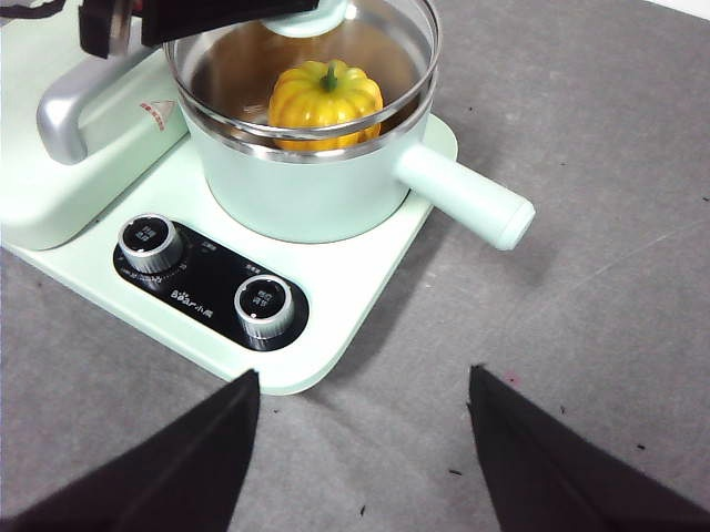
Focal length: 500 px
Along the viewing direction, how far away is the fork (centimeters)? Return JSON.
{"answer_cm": null}

Depth of the lid seen at x=411, y=33 from the viewer (centimeters)? Return JSON.
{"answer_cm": 31.4}

Which is the closer of the two, point x=346, y=498 or point x=251, y=114? Return JSON.
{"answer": "point x=346, y=498"}

Point to the yellow-orange pumpkin, then give the depth in centimeters. Return JSON.
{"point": [324, 100], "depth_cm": 33.3}

